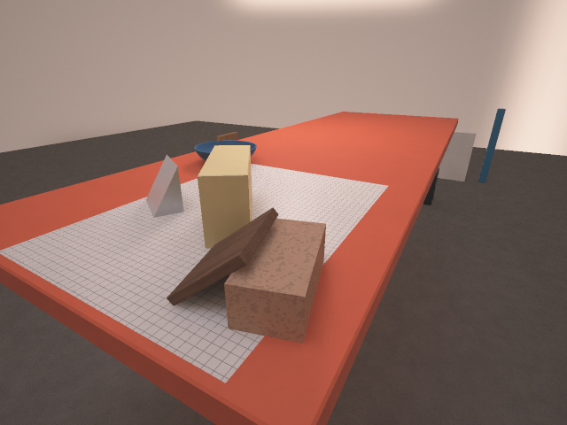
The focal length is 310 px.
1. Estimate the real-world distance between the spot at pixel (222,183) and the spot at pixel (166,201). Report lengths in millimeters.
Approximately 139 mm.
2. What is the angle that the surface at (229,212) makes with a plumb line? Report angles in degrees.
Approximately 0°.
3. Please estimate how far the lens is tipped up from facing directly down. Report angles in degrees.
Approximately 66°.
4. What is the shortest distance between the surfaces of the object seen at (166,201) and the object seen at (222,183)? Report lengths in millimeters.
Approximately 44 mm.
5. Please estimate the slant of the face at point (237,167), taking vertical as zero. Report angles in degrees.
Approximately 90°.
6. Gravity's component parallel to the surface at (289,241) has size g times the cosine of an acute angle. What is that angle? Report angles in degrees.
Approximately 90°.
